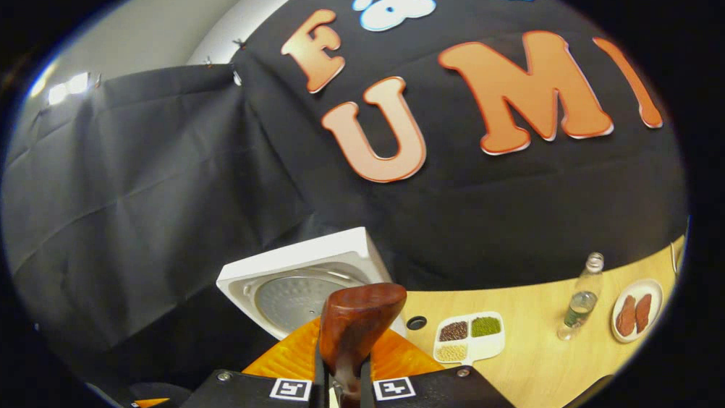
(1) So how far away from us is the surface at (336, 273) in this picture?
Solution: 23.8 cm.
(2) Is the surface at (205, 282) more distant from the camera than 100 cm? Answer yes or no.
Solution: No.
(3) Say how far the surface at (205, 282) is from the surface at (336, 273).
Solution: 78.1 cm.
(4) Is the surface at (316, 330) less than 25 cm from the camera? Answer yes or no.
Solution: Yes.
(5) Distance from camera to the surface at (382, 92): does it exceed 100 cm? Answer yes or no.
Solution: No.
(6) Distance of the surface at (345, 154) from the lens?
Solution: 72.4 cm.
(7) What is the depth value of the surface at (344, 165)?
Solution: 76.0 cm.
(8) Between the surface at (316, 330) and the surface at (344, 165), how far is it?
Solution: 68.7 cm.
